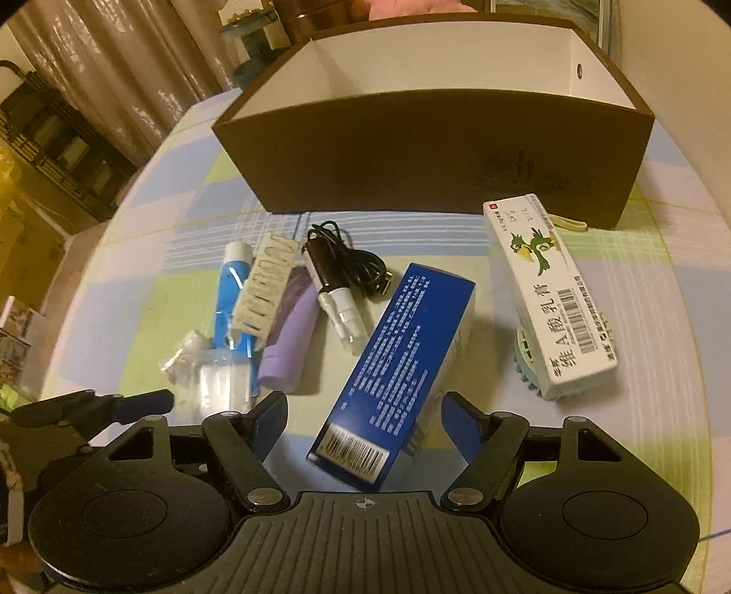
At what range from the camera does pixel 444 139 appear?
0.680 ft

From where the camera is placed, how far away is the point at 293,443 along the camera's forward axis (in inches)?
8.68

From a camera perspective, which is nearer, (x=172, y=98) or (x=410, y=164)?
(x=410, y=164)

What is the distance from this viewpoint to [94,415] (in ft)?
0.545

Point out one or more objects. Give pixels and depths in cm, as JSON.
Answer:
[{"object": "brown open box", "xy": [434, 151], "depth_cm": 22.0}, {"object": "teal brush", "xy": [525, 360], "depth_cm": 17.5}, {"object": "green bird", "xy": [541, 245], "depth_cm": 17.4}, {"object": "blue carton", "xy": [402, 370], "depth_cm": 15.4}]

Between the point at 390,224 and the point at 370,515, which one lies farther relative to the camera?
the point at 390,224

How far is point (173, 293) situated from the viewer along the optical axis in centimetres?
32.3

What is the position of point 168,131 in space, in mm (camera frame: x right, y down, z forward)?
(-1132, -1067, 1523)

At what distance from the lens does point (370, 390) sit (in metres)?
0.152

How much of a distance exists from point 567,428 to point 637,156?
20.7 cm

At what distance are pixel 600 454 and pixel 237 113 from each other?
0.356m

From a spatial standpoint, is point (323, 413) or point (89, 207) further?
point (89, 207)

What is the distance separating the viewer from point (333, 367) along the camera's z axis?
0.240 meters

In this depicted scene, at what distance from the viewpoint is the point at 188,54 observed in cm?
107.4

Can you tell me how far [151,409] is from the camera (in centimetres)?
21.4

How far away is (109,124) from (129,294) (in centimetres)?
202.3

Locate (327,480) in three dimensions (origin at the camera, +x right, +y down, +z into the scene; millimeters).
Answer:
(-24, 105, 202)

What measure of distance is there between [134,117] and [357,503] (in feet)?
7.315
